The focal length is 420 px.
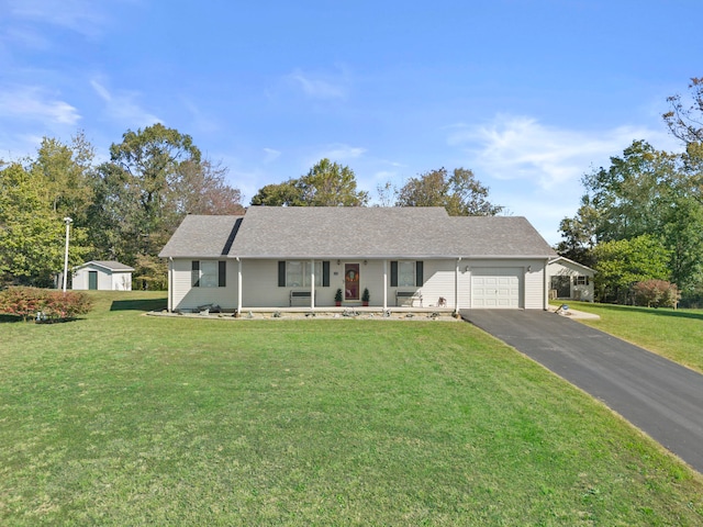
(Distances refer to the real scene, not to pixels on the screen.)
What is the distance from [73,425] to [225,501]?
3.37 metres

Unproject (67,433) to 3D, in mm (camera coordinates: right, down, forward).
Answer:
(-4039, 2414, 5910)

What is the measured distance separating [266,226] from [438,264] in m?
8.42

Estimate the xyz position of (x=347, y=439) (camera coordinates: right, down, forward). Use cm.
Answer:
(-5, 247, 582)

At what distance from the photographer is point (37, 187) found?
32.4 meters

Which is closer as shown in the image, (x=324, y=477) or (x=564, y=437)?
(x=324, y=477)

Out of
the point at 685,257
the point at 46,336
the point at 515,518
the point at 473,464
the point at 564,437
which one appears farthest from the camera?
the point at 685,257

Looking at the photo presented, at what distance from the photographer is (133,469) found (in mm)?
4945

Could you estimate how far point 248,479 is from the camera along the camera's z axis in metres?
4.77

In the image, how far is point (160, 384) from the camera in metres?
8.23

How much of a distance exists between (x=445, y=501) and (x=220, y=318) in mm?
14038

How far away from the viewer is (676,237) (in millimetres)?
30016

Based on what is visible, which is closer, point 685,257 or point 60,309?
point 60,309

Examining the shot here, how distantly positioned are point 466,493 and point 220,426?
361 centimetres

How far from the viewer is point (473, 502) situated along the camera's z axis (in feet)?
14.6

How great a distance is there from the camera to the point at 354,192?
40.7 meters

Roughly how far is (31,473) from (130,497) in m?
1.43

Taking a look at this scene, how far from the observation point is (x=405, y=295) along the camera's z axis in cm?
1888

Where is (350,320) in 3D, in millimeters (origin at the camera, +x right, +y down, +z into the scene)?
(-22, 2268, 16656)

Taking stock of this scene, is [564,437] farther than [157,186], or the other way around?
[157,186]

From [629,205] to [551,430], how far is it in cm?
3390

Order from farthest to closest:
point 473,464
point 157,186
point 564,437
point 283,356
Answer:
point 157,186, point 283,356, point 564,437, point 473,464

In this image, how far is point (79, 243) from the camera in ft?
111
